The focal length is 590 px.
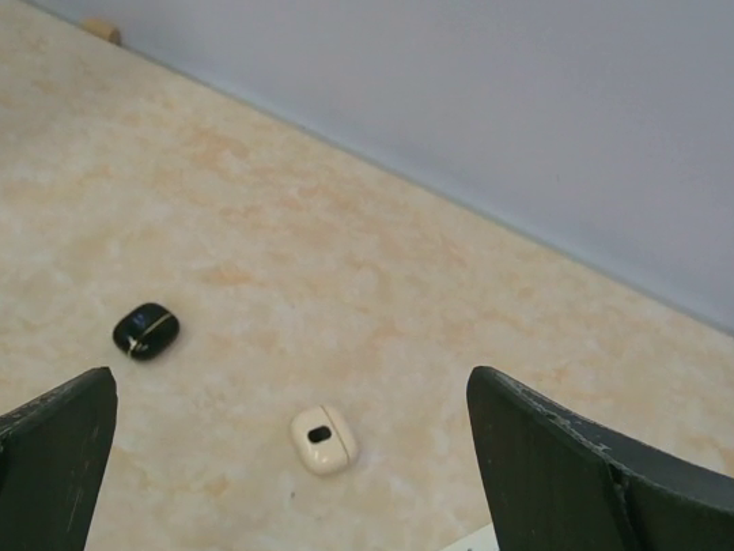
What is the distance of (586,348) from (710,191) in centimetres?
19.6

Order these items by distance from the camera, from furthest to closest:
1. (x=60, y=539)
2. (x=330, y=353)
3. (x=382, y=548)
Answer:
(x=330, y=353) → (x=382, y=548) → (x=60, y=539)

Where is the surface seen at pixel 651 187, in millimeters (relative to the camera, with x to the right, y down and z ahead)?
(290, -90, 635)

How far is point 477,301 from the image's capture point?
612 mm

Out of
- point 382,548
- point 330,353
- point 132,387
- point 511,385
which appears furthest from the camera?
point 330,353

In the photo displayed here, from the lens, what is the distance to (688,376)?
0.609 m

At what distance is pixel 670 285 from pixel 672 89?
0.736 ft

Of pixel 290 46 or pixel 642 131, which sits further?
pixel 290 46

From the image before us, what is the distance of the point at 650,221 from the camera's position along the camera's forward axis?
657 mm

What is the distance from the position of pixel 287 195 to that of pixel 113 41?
387 mm

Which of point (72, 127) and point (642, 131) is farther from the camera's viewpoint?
point (72, 127)

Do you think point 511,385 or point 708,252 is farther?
point 708,252

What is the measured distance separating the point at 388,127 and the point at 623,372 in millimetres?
377

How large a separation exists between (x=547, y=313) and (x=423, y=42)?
1.028 ft

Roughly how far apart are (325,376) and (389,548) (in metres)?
0.150

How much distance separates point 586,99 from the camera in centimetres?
61.0

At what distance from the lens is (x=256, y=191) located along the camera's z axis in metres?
0.649

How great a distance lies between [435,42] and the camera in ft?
2.094

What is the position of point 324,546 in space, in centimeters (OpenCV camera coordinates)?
(-3.1, 19.6, 41.6)

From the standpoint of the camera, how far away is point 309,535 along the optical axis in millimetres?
418

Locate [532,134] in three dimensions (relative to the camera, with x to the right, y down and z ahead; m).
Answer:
(0.174, -0.151, 0.654)

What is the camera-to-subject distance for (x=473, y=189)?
724mm

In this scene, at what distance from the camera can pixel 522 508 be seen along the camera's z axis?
0.115m
